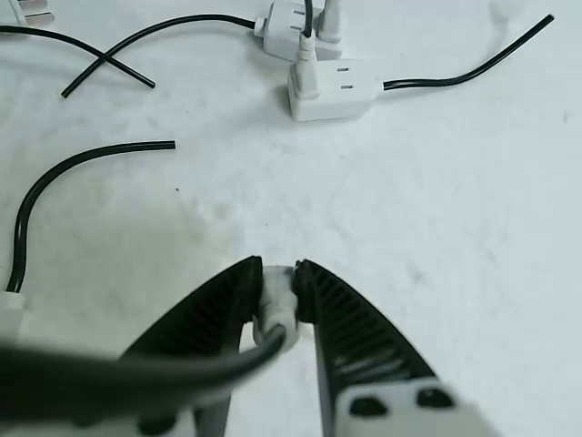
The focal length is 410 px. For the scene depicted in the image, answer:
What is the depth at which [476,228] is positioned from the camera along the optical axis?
0.779 feet

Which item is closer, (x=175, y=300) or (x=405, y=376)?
(x=405, y=376)

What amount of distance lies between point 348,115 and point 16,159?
18.8cm

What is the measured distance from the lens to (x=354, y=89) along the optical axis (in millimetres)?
236

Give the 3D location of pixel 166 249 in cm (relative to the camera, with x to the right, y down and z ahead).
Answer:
(-6.2, 1.9, 21.6)

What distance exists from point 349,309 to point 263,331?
0.086ft

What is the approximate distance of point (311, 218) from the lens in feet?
0.755

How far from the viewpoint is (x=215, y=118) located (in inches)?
9.63

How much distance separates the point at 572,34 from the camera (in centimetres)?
29.6

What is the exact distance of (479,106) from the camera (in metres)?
0.266

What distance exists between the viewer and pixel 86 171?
226 millimetres

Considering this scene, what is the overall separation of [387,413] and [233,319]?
1.79 inches

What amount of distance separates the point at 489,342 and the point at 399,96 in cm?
15.3

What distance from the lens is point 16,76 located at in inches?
9.48

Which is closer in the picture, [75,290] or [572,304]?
[75,290]

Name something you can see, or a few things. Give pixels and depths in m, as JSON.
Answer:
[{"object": "seated plug", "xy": [306, 68], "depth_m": 0.215}]

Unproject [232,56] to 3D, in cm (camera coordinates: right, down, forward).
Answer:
(-3.4, -9.9, 26.0)

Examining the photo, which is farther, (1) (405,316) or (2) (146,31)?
(2) (146,31)
